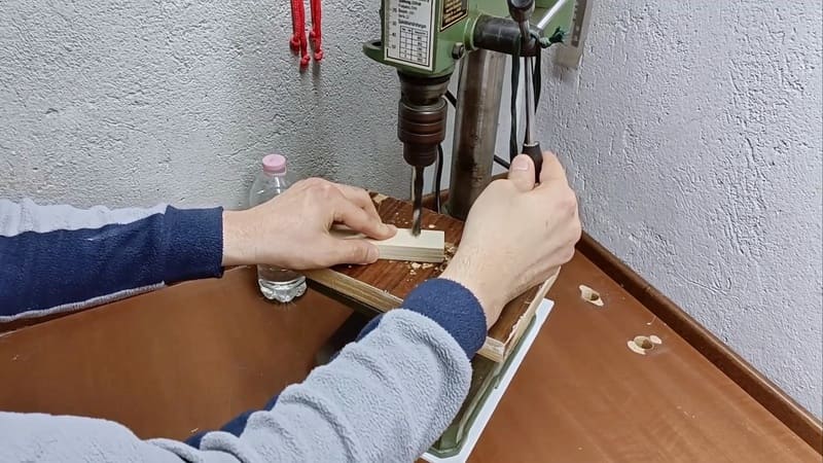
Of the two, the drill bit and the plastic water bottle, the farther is the plastic water bottle.
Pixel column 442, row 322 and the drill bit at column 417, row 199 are 25.9 centimeters apart.
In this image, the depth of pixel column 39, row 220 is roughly 117.7 centimeters.
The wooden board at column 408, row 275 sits 116.3 centimeters from the camera.
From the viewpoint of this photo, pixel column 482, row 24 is 109.9 centimeters away.
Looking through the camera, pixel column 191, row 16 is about 126.0 centimeters away.
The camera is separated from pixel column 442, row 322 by 97.8 centimeters.
